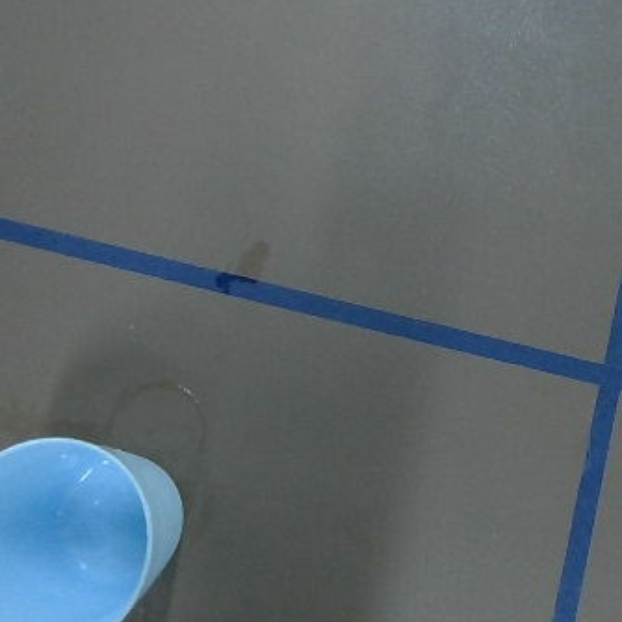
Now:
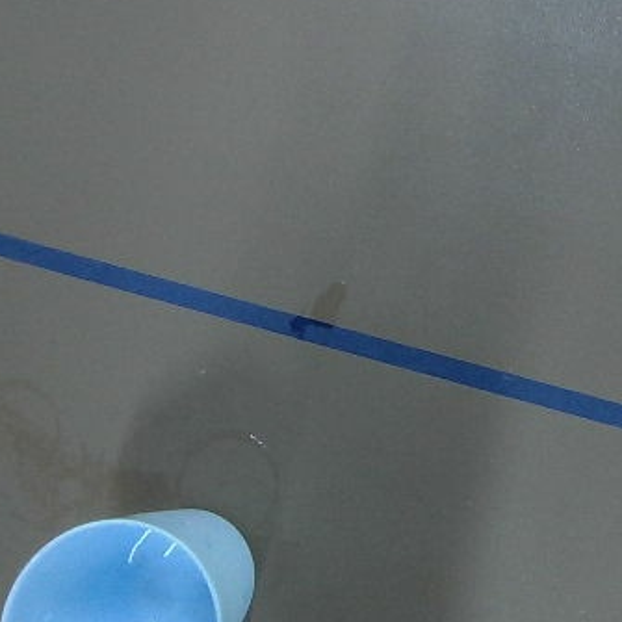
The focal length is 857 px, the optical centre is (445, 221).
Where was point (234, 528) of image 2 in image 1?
[163, 470]
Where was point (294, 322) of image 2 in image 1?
[219, 278]
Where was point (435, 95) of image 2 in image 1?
[351, 70]
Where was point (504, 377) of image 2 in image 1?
[417, 324]
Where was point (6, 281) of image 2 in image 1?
out of view
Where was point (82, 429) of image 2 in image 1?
[13, 385]
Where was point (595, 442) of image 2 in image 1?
[501, 380]
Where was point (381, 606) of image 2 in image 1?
[305, 540]
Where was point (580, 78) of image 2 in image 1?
[482, 55]
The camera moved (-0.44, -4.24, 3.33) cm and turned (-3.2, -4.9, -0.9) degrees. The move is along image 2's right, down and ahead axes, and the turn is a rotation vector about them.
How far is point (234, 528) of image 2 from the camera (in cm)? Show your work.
In image 1: (163, 470)
Lens distortion: small
With the camera's turn undone = (163, 470) rotated by (3.2, 4.9, 0.9) degrees = (242, 410)
Shift in y = 410 - 528 = -118 px
Pixels from centre = 410 - 221 = 189 px
Depth = (focal length * move down - pixels from centre * move ahead) / shift = (857 * (-4.24) - 189 * 3.33) / (-118) = (-3633.68 - 629.37) / (-118) = -4263.05 / (-118) = 36.1 cm
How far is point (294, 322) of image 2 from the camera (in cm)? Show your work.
In image 1: (219, 278)
Lens distortion: small
With the camera's turn undone = (219, 278) rotated by (3.2, 4.9, 0.9) degrees = (296, 227)
Shift in y = 227 - 322 = -95 px
Pixels from centre = 227 - 221 = 6 px
Depth = (focal length * move down - pixels from centre * move ahead) / shift = (857 * (-4.24) - 6 * 3.33) / (-95) = (-3633.68 - 19.98) / (-95) = -3653.66 / (-95) = 38.5 cm
